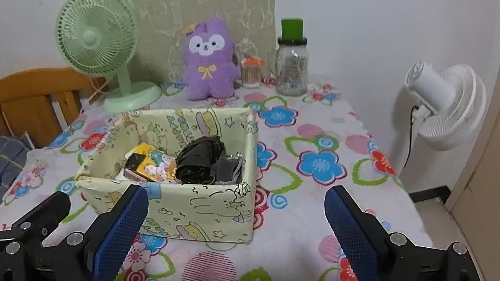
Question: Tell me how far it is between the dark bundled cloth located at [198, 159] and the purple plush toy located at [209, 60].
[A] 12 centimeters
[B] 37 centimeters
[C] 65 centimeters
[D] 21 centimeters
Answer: B

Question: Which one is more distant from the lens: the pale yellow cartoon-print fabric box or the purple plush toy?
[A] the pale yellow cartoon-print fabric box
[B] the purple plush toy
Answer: B

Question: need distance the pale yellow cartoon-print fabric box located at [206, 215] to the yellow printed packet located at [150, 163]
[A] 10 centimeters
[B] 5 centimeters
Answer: A

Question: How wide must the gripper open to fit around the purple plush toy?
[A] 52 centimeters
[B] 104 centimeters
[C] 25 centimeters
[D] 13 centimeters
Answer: D

